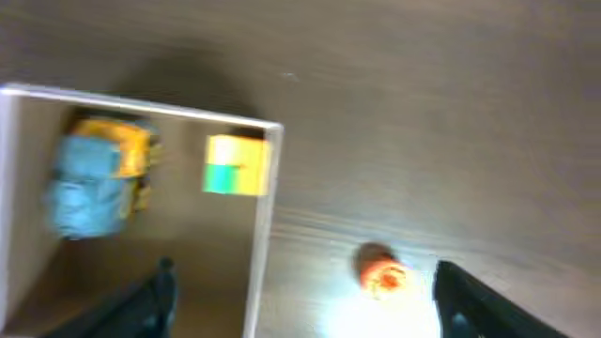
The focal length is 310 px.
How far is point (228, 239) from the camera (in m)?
0.32
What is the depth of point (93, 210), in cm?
24.4
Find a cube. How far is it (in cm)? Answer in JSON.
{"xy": [238, 164], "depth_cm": 27.5}
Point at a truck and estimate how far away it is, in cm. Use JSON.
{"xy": [99, 178], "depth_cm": 24.3}
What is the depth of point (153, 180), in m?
0.31
